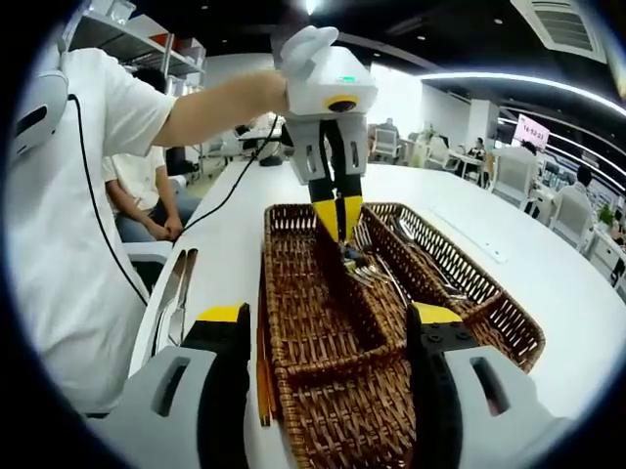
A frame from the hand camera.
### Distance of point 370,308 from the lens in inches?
About 6.5 inches

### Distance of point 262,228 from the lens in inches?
About 14.0 inches

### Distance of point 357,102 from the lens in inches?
About 5.6 inches

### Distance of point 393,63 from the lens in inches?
About 133.1 inches

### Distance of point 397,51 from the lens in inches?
About 110.2 inches

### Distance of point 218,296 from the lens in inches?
About 8.2 inches

